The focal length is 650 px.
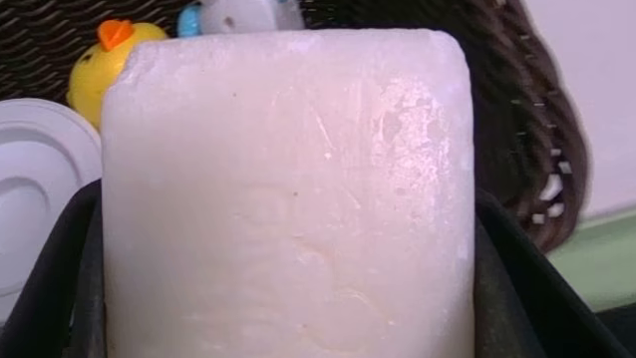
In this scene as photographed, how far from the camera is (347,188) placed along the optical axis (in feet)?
0.31

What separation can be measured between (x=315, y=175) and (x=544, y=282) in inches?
1.37

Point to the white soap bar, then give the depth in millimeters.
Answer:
(288, 290), 92 millimeters

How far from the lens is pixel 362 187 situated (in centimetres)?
9.4

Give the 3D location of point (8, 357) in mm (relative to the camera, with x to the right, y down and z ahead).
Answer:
(-38, 22, 74)

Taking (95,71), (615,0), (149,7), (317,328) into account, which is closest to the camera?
(317,328)

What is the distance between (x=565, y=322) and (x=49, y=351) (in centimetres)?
6.7

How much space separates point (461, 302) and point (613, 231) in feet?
0.71

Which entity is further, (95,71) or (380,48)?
(95,71)

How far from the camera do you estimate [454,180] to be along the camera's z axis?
0.318 ft

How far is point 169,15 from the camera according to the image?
30.7 centimetres

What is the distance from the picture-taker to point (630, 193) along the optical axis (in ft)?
0.99

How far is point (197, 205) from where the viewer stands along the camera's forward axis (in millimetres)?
92

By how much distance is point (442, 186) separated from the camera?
0.316ft

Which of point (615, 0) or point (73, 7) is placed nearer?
point (73, 7)

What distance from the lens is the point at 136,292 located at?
0.09 meters

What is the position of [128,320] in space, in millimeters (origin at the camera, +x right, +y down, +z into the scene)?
(-28, 21, 92)

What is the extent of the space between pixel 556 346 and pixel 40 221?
0.24 meters
